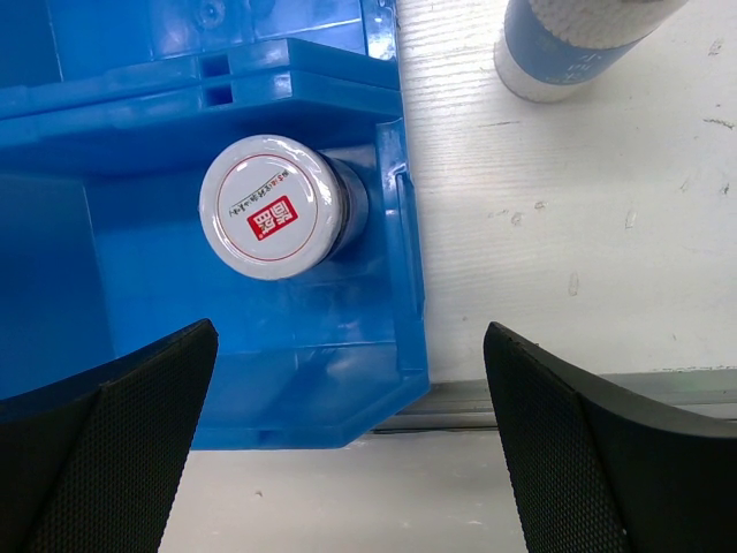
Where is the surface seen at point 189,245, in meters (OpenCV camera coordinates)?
(-0.120, -0.025, 0.300)

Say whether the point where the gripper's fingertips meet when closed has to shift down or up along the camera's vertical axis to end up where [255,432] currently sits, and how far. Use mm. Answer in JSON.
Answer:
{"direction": "down", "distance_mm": 47}

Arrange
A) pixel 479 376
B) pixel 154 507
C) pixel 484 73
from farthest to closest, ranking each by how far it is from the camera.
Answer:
pixel 479 376, pixel 484 73, pixel 154 507

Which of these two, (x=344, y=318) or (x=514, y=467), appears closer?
(x=514, y=467)

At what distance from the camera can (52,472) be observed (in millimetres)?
74

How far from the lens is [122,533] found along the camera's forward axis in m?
0.095

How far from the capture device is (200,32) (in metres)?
0.275

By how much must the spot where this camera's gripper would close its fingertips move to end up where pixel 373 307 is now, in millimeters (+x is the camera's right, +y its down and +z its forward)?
(9, -2, 138)

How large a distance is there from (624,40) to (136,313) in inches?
12.50

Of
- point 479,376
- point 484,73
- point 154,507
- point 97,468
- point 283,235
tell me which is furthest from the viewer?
point 479,376

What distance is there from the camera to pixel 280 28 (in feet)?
0.878

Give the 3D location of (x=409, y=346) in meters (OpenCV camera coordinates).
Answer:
(0.021, 0.032, 0.233)

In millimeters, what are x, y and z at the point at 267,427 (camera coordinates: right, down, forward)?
(-43, 62, 192)

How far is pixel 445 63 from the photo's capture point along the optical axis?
25.9cm

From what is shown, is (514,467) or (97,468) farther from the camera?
(514,467)

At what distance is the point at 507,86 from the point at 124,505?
26.0 cm

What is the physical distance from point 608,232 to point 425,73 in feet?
0.464

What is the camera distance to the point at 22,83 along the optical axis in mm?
264

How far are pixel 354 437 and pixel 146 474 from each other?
0.101 m

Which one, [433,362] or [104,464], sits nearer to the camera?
[104,464]

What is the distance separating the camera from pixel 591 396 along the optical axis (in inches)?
3.41

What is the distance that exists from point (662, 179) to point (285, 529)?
0.335 meters

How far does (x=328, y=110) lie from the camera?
0.186m

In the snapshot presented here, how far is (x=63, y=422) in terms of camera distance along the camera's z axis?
0.252ft

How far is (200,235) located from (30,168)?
9.6cm

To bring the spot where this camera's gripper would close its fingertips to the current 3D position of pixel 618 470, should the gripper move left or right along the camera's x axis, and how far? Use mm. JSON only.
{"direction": "right", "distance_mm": 46}

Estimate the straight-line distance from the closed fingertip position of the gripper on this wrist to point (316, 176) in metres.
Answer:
0.071
